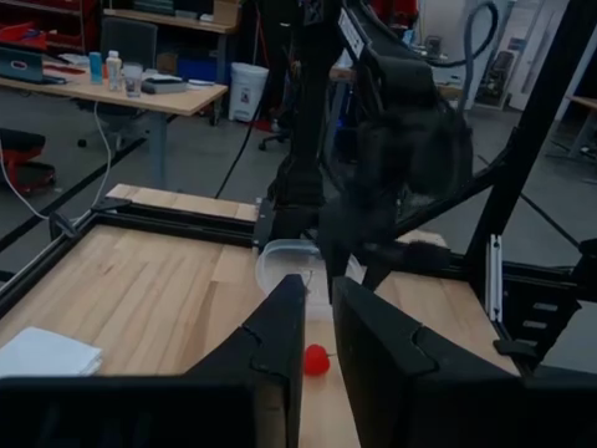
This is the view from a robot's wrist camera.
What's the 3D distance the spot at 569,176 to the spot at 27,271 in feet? 17.4 ft
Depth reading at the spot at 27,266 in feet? 1.9 ft
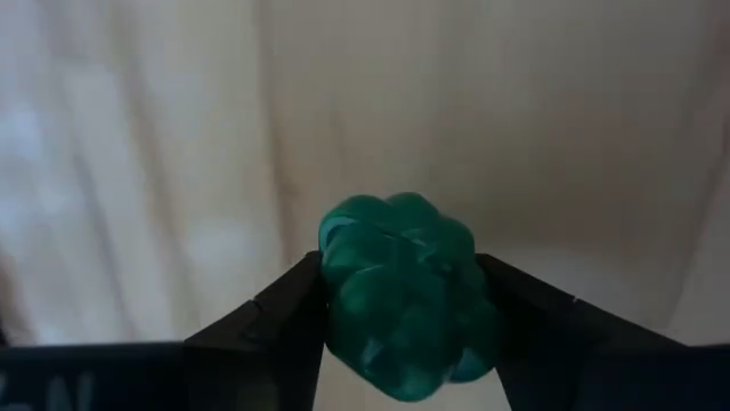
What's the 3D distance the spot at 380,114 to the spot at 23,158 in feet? 0.8 ft
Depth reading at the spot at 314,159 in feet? 0.5 ft
